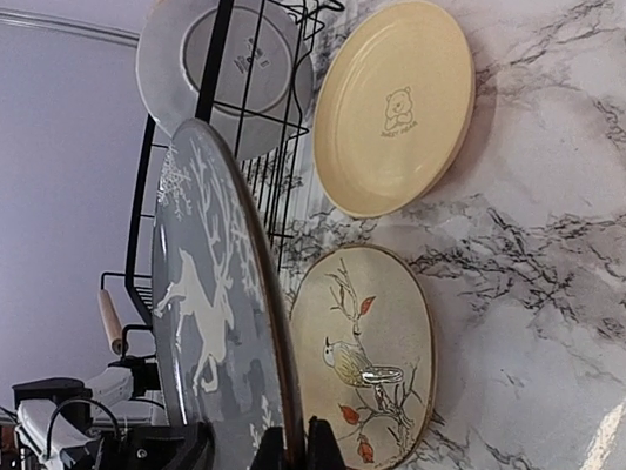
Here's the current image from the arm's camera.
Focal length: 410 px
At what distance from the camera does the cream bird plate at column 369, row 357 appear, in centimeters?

32.6 cm.

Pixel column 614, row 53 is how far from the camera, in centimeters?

18.5 cm.

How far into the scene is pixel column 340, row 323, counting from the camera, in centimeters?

36.7 cm.

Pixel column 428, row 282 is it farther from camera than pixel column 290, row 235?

No.

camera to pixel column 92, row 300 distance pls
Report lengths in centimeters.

90.6 cm.

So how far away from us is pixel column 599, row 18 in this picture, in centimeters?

19.1 cm.

